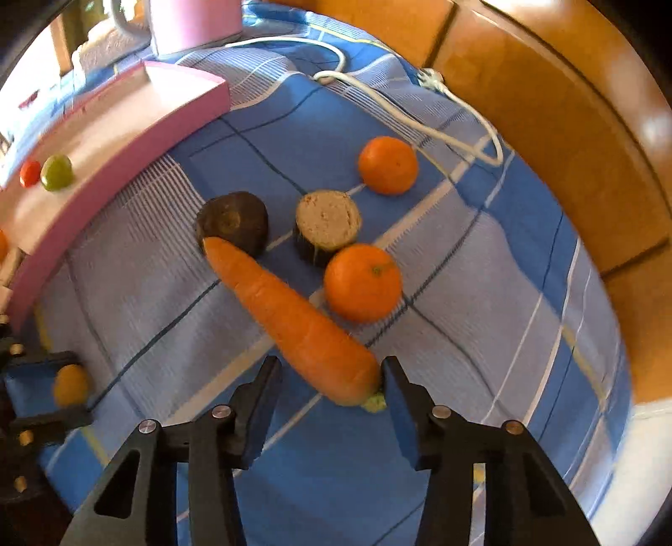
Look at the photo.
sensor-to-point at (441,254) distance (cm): 15.8
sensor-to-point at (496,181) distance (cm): 18.0
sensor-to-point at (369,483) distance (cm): 10.6
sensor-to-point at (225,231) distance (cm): 11.5
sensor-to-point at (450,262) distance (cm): 15.7
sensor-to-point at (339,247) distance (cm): 12.2
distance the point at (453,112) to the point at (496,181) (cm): 9.6
